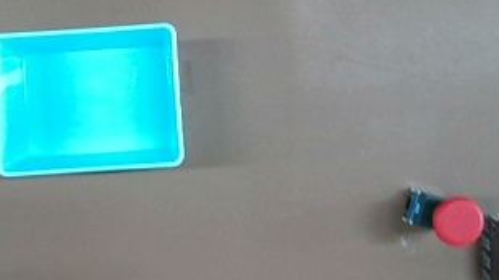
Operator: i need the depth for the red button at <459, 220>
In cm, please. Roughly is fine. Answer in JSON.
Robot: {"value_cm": 47}
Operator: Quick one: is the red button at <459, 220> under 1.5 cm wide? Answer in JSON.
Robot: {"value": false}
